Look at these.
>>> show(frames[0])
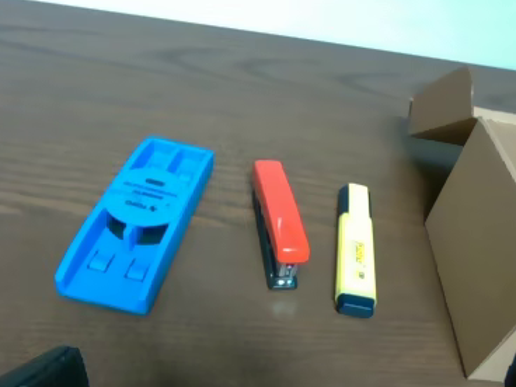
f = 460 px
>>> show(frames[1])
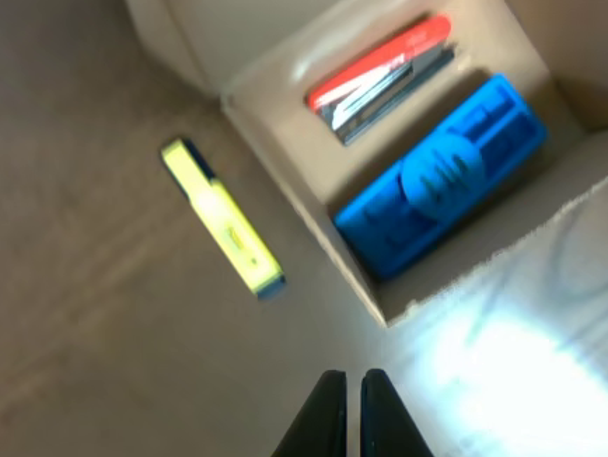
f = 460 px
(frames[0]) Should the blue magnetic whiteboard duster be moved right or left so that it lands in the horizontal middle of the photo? right
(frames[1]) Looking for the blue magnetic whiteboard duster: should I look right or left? right
